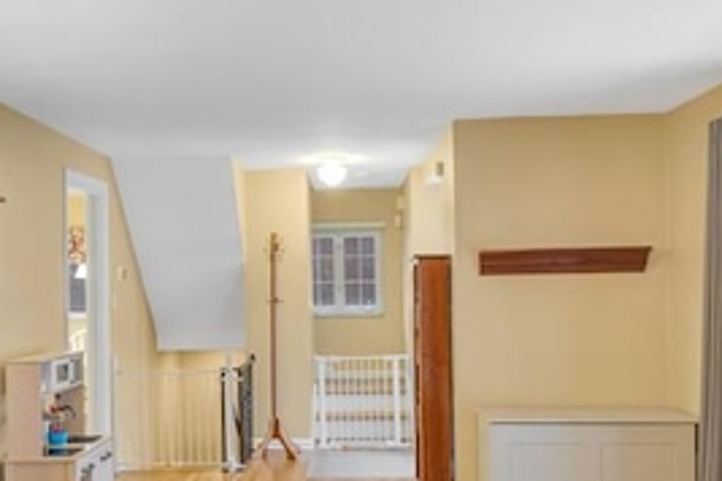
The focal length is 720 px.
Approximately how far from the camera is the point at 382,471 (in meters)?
5.53

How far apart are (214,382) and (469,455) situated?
2.63 meters

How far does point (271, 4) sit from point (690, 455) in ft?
10.7

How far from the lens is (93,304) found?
5.21 meters

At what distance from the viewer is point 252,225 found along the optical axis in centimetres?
682

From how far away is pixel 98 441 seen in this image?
410cm

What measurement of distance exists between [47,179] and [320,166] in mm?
2276

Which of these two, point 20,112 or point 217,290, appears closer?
point 20,112

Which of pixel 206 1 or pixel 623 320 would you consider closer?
pixel 206 1

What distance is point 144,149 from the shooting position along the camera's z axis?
17.3ft

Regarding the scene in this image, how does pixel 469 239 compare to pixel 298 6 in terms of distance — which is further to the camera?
pixel 469 239

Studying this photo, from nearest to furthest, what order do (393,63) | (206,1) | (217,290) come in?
(206,1) < (393,63) < (217,290)

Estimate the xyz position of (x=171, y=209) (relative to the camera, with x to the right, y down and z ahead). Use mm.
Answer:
(-1596, -244, 5892)

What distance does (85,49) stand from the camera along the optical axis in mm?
3019

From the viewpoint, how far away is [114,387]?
5325 millimetres

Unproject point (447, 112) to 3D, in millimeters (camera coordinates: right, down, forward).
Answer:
(494, -748, 4394)

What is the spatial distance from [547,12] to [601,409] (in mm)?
2536

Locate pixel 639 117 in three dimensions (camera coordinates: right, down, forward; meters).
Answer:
(1.69, -0.74, 4.63)

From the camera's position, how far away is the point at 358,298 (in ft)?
26.7

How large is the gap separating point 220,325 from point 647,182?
12.5 ft

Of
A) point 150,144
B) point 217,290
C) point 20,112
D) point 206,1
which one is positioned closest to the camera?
point 206,1

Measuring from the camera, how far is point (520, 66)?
3.52 m

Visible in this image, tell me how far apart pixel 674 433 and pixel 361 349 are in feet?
14.3
